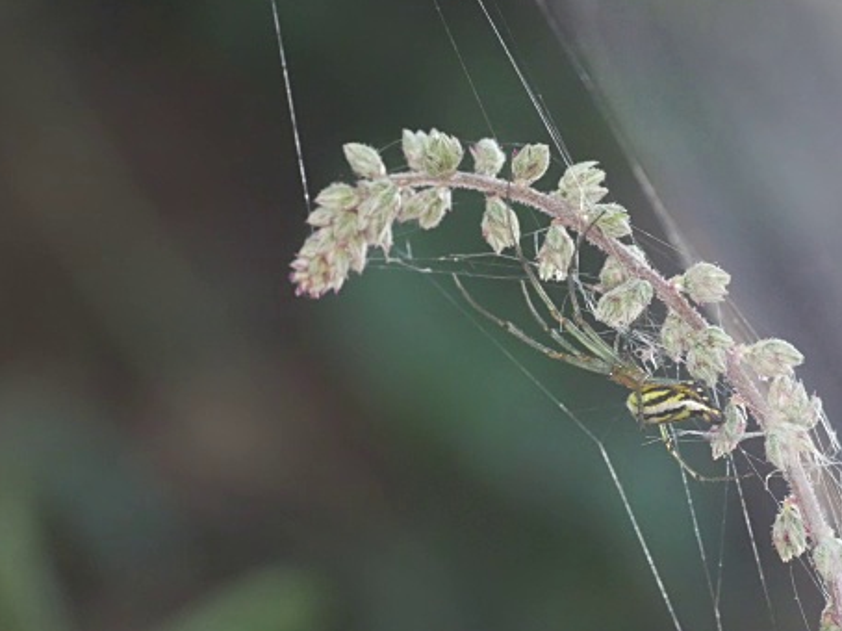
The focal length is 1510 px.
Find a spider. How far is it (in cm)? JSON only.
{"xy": [609, 362], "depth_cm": 8.0}
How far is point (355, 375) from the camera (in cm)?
10.7
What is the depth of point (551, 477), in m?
0.10
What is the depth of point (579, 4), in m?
0.10
